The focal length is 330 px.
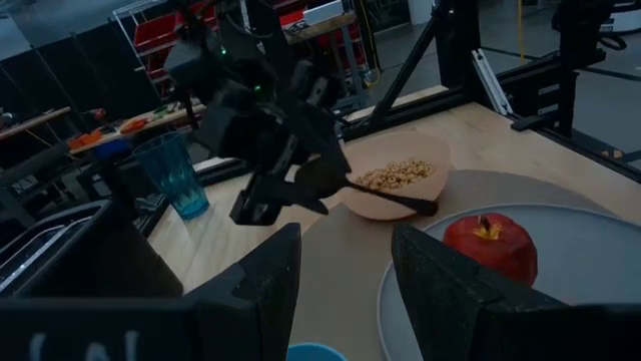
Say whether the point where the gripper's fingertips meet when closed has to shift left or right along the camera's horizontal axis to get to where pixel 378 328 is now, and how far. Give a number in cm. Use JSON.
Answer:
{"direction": "right", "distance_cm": 4.4}

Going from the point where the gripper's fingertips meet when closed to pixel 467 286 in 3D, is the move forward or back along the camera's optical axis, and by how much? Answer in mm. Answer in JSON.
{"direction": "back", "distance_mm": 45}

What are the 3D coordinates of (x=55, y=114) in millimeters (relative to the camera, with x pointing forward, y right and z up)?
(3318, -2761, 711)

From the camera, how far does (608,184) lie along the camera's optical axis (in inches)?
15.01

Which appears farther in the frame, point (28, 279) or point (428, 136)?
point (428, 136)

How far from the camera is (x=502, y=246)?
9.81 inches

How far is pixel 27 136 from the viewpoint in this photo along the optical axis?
3.216 metres

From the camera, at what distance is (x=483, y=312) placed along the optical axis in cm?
5.8

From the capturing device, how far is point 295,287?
0.095 m

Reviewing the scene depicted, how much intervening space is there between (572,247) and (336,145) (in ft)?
0.814

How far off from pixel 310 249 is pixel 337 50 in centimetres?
314.7

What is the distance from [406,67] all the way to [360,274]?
1.554 ft

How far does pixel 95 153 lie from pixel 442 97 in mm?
3110

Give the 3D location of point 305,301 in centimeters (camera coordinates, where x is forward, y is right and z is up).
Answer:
(37.0, -1.9, -13.4)

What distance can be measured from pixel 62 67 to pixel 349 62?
10.999 ft

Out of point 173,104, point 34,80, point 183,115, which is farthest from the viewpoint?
point 34,80

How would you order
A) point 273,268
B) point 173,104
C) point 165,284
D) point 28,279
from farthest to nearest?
point 173,104, point 165,284, point 28,279, point 273,268

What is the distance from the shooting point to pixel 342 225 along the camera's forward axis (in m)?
0.472

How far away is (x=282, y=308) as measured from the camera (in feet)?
0.253

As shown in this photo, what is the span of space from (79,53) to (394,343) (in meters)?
4.842

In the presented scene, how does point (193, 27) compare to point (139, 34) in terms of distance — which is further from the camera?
point (139, 34)

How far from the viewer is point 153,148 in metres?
0.569

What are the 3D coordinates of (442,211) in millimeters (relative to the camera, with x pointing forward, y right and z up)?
(430, 159, -36)

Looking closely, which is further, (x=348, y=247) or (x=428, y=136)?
(x=428, y=136)

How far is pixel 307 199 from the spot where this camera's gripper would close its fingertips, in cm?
20.9

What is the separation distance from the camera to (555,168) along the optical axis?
43.5 cm

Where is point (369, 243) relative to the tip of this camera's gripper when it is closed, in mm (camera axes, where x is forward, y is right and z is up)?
(313, 50, -58)
